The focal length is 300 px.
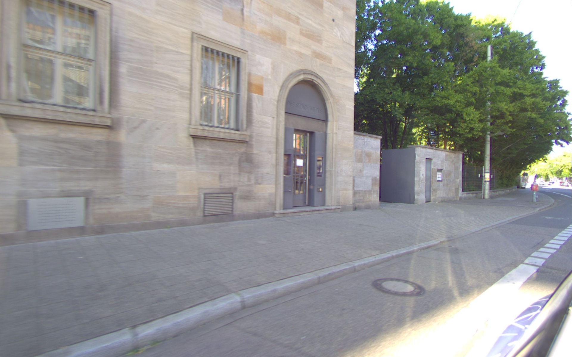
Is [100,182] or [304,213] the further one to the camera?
[304,213]

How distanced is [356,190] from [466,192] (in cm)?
1220

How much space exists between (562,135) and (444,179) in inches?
742

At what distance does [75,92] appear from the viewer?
5904mm

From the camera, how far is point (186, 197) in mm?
7109

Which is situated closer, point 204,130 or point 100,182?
point 100,182

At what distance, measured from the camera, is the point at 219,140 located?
770 centimetres

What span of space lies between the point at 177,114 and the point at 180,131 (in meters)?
0.39

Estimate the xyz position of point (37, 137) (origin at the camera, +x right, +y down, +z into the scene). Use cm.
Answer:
(-440, -65, 531)

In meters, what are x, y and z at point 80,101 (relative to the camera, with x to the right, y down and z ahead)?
(-4.05, -1.42, 5.94)

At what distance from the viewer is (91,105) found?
606 cm

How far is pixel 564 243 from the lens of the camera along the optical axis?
695cm

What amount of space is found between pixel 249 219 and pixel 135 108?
3790 millimetres

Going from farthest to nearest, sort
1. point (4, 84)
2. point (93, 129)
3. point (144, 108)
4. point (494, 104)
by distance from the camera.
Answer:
point (494, 104)
point (144, 108)
point (93, 129)
point (4, 84)

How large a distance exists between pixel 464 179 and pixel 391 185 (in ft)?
30.4

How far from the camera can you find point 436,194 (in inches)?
685

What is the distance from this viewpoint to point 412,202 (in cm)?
1604

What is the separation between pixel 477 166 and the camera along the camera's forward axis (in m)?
23.2

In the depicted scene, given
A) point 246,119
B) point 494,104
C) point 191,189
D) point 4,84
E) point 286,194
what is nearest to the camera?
point 4,84

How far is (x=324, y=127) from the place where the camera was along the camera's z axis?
1074 cm

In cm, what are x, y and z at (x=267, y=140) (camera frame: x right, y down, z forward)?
(-45, -98, 868)

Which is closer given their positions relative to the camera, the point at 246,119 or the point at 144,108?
the point at 144,108

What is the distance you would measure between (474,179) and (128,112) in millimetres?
24371
